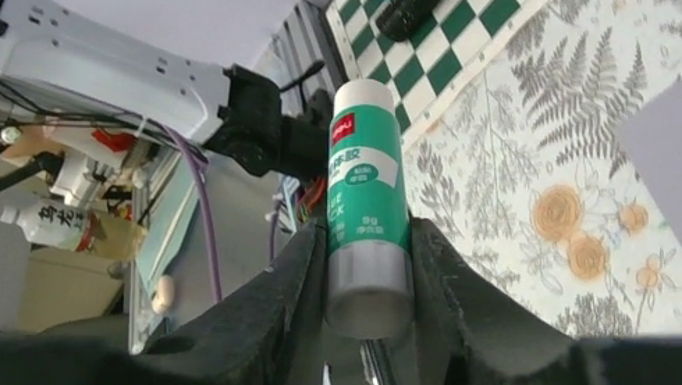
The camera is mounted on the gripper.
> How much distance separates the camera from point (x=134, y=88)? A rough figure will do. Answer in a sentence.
Looking through the camera, point (x=134, y=88) is about 529 mm away.
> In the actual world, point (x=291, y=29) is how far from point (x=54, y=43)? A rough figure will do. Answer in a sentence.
The direct distance between point (x=291, y=29) and point (x=54, y=43) works out to 422 mm.
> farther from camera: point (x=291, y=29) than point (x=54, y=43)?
yes
